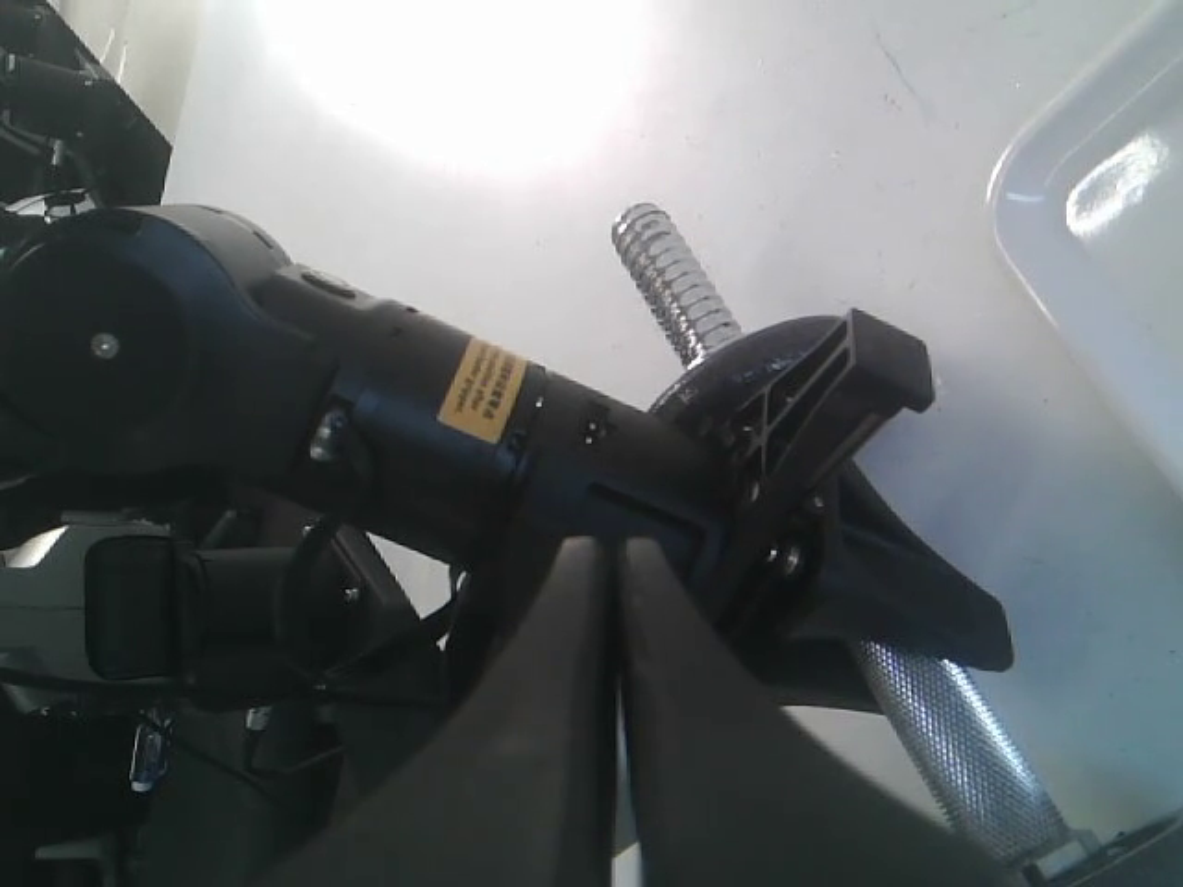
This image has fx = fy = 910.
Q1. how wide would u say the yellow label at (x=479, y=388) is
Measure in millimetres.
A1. 15 mm

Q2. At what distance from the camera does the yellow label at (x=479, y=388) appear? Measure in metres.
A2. 0.213 m

